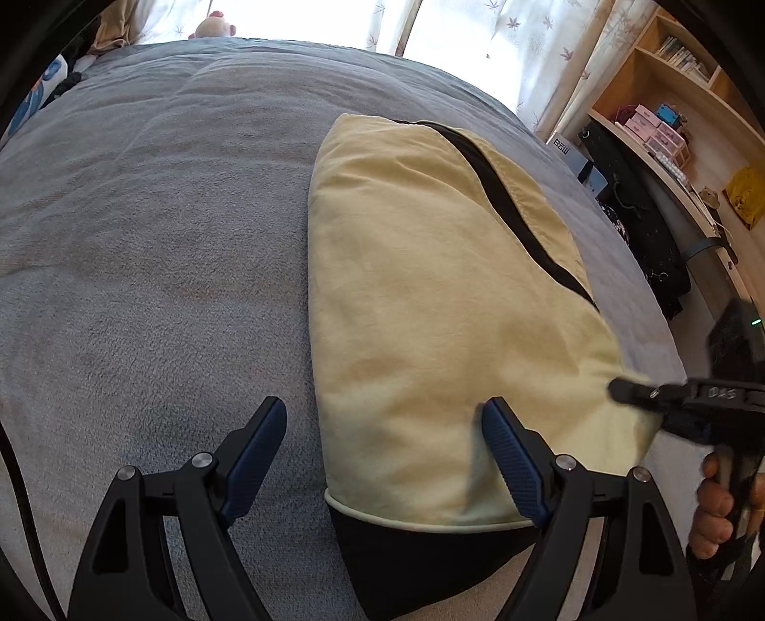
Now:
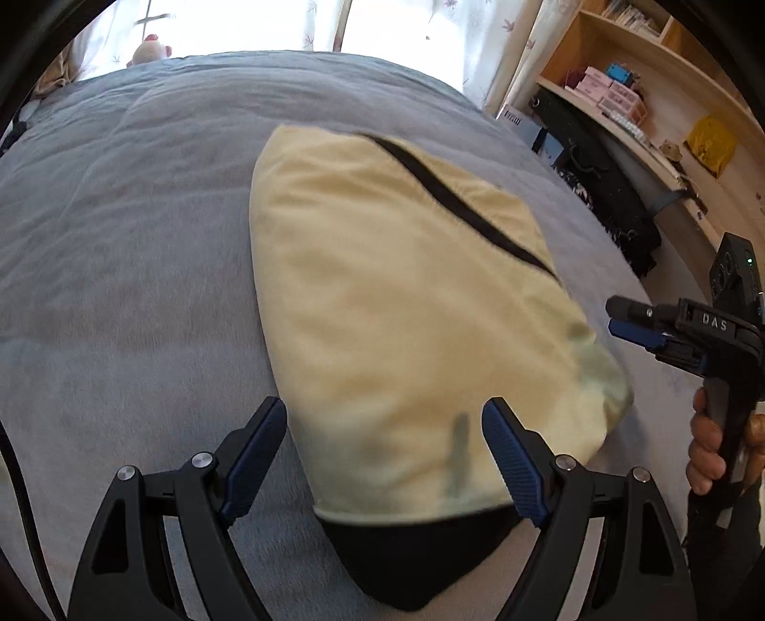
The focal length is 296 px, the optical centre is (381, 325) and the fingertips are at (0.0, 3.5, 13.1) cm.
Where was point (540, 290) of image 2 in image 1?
[576, 312]
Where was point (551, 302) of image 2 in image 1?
[585, 326]
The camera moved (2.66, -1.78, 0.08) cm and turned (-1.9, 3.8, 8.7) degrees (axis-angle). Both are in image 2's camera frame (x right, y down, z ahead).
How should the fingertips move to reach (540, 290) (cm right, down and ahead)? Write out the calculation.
In image 1: (576, 312)
Lens distortion: too large to triangulate
Estimated depth ≈ 21.2 cm
Right of the camera ≈ 12.8 cm
Down from the camera ≈ -2.8 cm
From the fingertips = (right, down, depth) - fingertips = (12.8, -2.8, 21.2) - (0.0, 3.5, 13.1) = (12.8, -6.3, 8.1) cm
Would closing now pinch that exact spot? no
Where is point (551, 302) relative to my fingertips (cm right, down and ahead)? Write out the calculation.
In image 1: (585, 326)
Lens distortion: too large to triangulate
Estimated depth ≈ 21.0 cm
Right of the camera ≈ 13.7 cm
Down from the camera ≈ -1.9 cm
From the fingertips = (right, down, depth) - fingertips = (13.7, -1.9, 21.0) - (0.0, 3.5, 13.1) = (13.7, -5.4, 7.9) cm
Would closing now pinch that exact spot? no
